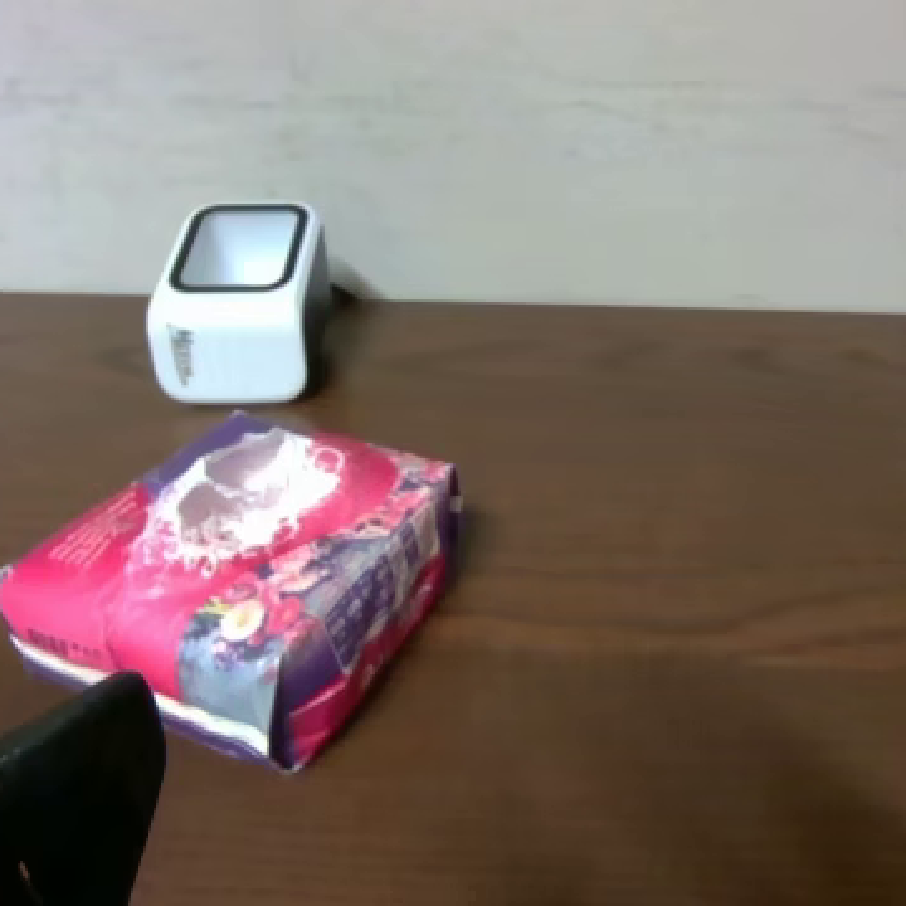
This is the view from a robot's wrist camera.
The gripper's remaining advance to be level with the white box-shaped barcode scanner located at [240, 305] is 36.8 centimeters.
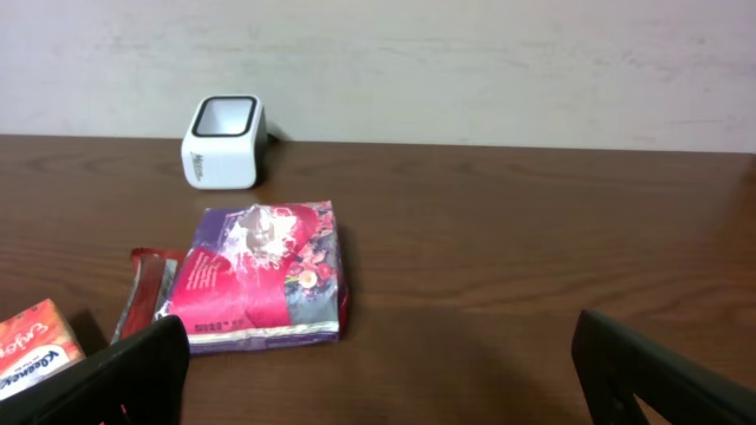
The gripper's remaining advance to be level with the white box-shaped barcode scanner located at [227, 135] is 38.2 centimeters.
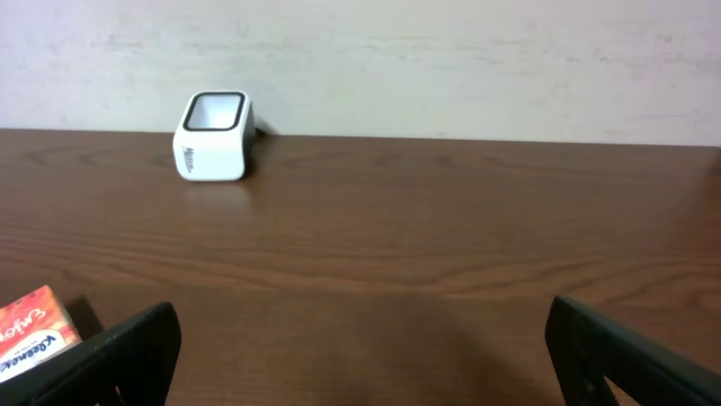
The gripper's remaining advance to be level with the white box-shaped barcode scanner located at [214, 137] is 36.8 centimeters.
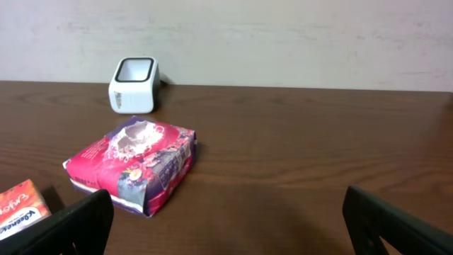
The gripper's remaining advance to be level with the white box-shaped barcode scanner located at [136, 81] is 38.2 centimeters.
